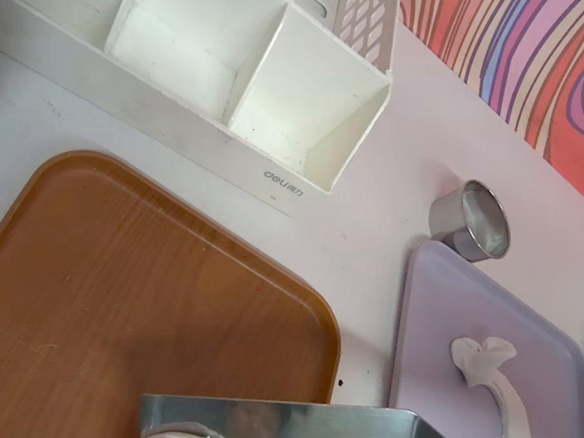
**Question:** Suppose the dough at (515, 431) gets nudged to the right in the picture; would it end up more centred?
[A] no
[B] yes
**Answer:** [A]

**Question:** Reading the picture upward from its lower edge, which comes last, the small steel cup at (470, 219) or the dough at (515, 431)?
[A] the dough
[B] the small steel cup
**Answer:** [B]

